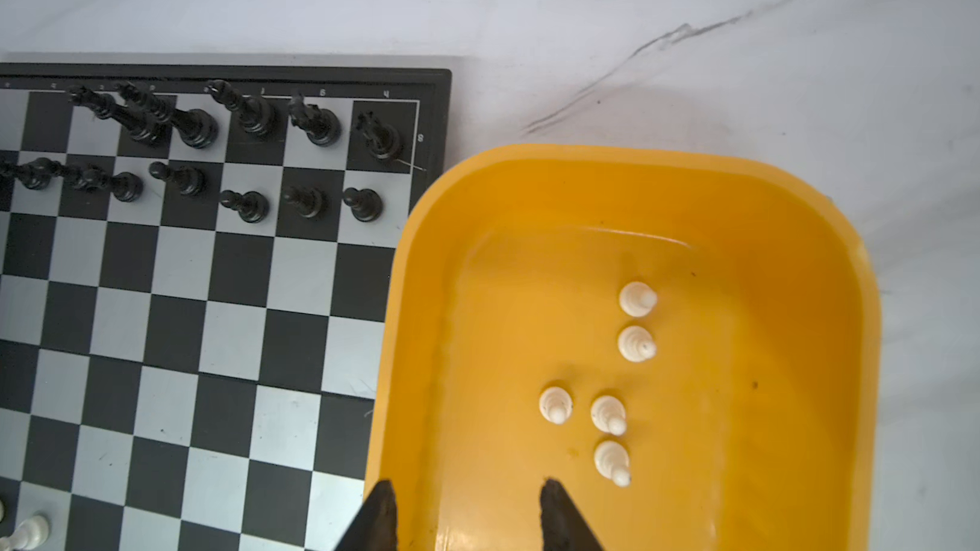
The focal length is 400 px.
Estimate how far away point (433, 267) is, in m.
0.183
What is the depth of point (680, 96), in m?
0.204
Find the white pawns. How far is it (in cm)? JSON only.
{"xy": [609, 412], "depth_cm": 18.6}
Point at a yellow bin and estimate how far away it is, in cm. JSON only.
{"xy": [590, 152], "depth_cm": 14.5}
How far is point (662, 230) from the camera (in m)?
0.194
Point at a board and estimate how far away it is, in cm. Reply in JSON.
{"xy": [174, 318], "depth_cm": 22.1}
